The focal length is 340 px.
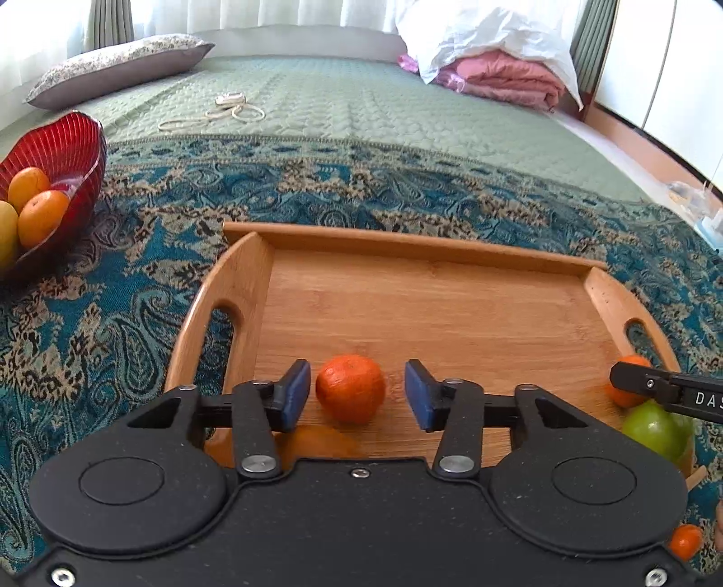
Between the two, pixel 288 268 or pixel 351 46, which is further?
pixel 351 46

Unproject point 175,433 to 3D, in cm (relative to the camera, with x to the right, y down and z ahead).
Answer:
(-4.5, 3.6, 6.7)

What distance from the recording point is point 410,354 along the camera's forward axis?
0.207m

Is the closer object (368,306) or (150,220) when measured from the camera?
(368,306)

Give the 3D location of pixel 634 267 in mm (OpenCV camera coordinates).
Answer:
(375, -24, 349)

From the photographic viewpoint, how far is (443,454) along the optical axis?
6.4 centimetres

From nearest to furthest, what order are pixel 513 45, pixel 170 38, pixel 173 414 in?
pixel 173 414 < pixel 170 38 < pixel 513 45

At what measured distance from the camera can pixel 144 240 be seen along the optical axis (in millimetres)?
252

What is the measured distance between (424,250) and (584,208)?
374mm

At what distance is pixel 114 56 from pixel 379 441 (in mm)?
1256

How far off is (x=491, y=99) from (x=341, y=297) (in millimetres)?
1131

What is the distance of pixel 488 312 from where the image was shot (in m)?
0.243

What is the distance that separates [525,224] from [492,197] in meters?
0.052

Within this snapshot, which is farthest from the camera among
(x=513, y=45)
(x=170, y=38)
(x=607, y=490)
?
(x=513, y=45)

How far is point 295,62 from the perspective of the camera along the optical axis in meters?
1.049

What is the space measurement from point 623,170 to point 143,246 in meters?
1.139

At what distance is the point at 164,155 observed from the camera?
1.228 ft

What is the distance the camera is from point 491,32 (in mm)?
886

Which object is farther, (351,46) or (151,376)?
(351,46)

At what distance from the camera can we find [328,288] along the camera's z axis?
23.7 cm

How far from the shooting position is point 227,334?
20.4 centimetres

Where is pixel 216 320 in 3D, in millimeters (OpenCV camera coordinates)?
(-95, 24, 210)

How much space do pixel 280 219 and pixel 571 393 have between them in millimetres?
280
